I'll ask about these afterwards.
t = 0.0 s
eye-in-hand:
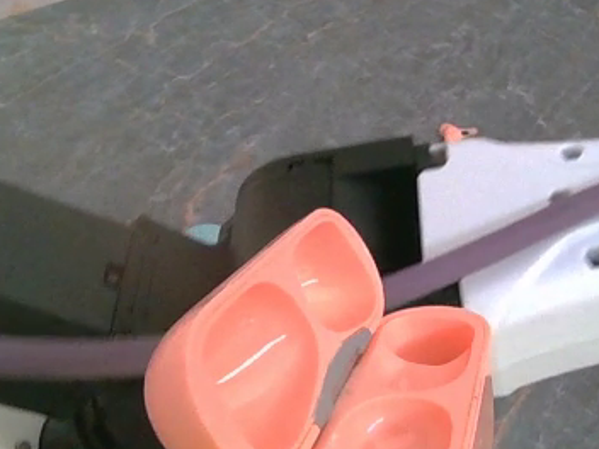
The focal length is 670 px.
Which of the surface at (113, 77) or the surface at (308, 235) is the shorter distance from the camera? The surface at (308, 235).
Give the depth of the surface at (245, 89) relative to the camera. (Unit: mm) 567 mm.
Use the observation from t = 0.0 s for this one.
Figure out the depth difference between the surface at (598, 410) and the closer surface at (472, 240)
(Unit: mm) 235 mm.
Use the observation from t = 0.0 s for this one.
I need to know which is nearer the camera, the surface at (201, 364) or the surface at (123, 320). The surface at (201, 364).
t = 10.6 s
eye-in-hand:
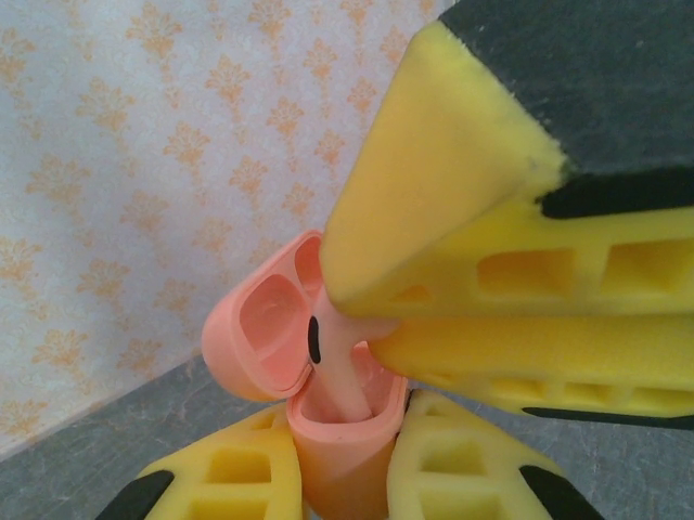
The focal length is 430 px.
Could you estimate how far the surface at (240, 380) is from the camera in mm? 71 mm.
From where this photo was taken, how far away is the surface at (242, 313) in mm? 74 mm.
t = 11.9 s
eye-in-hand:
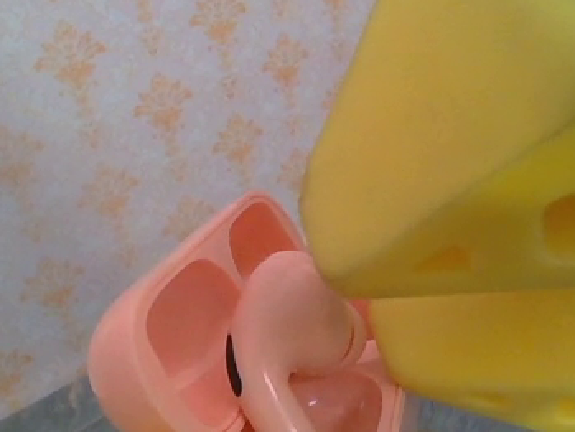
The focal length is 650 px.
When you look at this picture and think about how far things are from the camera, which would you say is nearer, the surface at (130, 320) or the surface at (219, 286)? The surface at (130, 320).
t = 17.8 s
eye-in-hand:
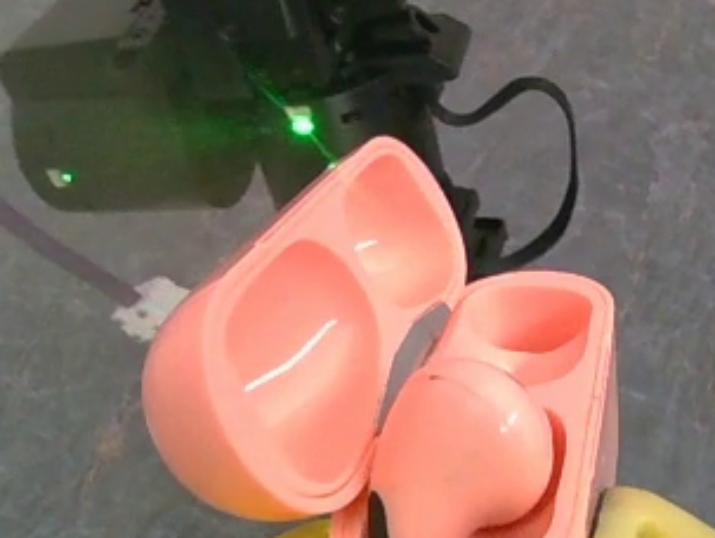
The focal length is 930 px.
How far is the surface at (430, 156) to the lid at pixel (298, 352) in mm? 209 mm.
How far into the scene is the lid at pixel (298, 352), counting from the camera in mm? 84 mm.
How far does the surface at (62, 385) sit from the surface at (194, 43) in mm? 229 mm.
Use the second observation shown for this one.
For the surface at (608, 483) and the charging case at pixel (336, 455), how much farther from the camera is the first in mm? 336 mm.
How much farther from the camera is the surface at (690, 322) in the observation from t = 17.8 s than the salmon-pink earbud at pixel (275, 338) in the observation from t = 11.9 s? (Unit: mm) 387 mm.
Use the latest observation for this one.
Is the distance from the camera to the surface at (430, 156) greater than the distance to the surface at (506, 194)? No.
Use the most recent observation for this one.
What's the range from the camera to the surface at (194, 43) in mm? 241 mm.
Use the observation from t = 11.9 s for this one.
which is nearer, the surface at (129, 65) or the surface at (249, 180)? The surface at (129, 65).
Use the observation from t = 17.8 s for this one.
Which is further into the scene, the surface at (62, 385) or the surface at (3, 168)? The surface at (3, 168).
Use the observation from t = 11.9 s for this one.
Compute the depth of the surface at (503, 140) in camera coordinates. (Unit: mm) 48 mm.
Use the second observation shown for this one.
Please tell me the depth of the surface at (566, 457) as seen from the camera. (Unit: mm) 433 mm.
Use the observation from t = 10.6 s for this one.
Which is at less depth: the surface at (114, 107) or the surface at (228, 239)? The surface at (114, 107).
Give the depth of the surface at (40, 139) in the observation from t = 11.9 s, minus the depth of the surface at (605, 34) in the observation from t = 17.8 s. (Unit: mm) -118 mm.
